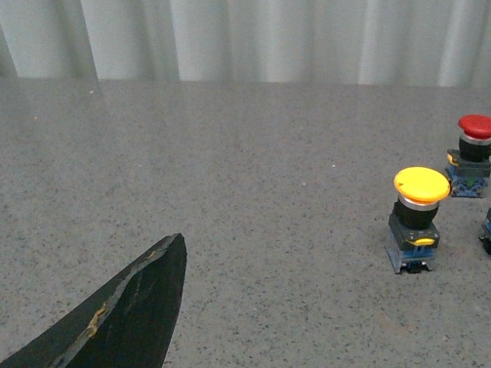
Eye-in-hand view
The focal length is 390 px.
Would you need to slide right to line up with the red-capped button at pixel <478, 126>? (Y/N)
Y
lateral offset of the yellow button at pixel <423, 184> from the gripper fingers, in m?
Around 0.074 m to the right.
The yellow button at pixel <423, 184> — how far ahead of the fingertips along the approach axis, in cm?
About 14.8 cm.
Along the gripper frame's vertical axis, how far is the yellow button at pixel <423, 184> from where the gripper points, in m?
You'd move 0.080 m down.
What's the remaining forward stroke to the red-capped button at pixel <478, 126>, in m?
Estimated 0.244 m.
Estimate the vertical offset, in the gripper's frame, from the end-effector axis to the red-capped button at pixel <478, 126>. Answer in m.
Go 0.080 m down.
